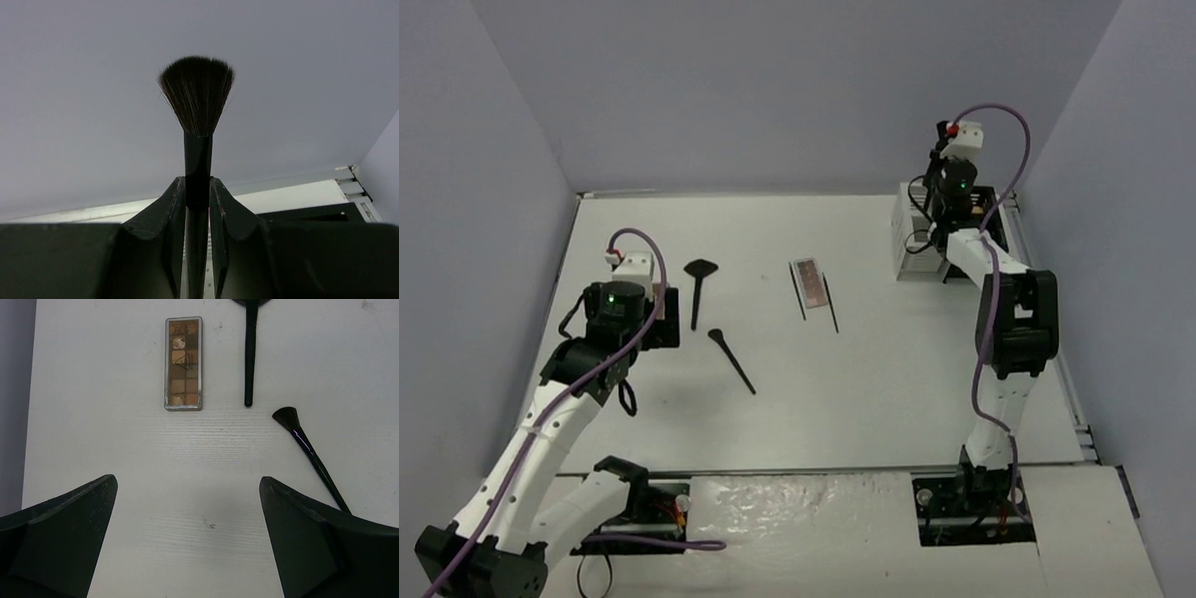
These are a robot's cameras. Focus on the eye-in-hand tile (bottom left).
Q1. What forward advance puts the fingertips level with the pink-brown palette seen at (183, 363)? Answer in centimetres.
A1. Approximately 22.4 centimetres.

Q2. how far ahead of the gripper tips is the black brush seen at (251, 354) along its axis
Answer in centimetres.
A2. Approximately 22.2 centimetres.

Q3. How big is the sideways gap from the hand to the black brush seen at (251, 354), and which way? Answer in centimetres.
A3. Right by 7.6 centimetres.

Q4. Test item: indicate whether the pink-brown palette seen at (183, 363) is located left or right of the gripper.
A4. Left.

